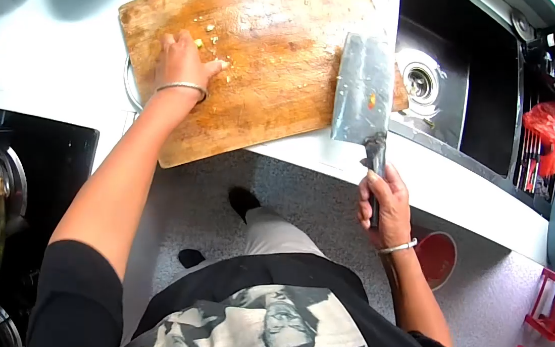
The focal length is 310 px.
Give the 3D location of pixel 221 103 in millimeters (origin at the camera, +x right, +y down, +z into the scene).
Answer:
(-84, -110, 471)

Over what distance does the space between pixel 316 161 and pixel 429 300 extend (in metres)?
0.279

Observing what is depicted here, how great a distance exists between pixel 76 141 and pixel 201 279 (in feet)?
1.125

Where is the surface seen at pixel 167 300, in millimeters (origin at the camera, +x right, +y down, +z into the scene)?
(-128, 154, 334)

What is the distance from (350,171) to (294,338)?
34.6cm

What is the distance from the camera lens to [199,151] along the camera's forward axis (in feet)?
1.559

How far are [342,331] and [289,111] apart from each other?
34.3 centimetres

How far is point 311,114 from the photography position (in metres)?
0.490

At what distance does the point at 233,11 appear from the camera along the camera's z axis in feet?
1.519

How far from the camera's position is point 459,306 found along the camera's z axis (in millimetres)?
1444

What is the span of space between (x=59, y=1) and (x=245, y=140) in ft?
1.583

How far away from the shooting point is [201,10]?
458 millimetres

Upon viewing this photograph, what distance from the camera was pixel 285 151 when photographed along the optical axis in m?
0.502

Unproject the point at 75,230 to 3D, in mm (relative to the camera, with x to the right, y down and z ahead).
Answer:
(-183, 50, 237)

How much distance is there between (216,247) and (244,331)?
3.751 feet

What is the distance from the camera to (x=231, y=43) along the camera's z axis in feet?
1.523

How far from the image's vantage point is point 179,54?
36.3 centimetres

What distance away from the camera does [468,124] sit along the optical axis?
2.508ft
